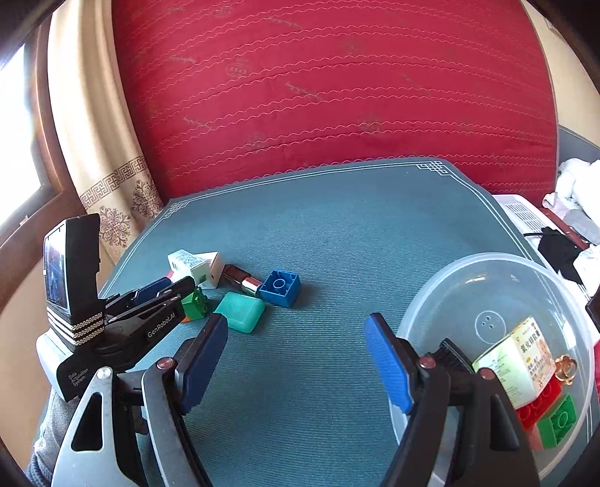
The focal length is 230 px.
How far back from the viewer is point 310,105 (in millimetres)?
501

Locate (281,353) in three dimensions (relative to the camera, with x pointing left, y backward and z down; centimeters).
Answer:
(1.3, -19.8, 8.9)

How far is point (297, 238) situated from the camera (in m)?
0.326

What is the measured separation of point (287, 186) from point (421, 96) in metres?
0.457

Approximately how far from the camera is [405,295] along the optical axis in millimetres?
212

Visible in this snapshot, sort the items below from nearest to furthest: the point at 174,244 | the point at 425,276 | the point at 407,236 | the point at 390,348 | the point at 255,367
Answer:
the point at 390,348, the point at 255,367, the point at 425,276, the point at 407,236, the point at 174,244

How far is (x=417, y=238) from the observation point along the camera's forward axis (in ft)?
0.883

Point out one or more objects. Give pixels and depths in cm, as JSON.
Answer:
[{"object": "bowl", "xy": [442, 295], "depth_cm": 16.8}]

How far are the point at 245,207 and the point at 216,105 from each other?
0.348 meters

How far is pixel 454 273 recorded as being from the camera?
0.171 metres

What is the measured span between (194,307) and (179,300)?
78mm

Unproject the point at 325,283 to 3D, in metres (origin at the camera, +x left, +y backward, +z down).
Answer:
(-0.033, -0.252, 0.029)

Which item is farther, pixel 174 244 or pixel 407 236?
pixel 174 244

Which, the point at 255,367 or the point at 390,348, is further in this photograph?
the point at 255,367

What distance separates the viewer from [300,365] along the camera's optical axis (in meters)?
0.185

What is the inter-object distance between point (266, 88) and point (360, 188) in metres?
0.377

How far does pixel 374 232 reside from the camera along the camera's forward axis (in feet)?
0.979

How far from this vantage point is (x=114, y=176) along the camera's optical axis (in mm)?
468
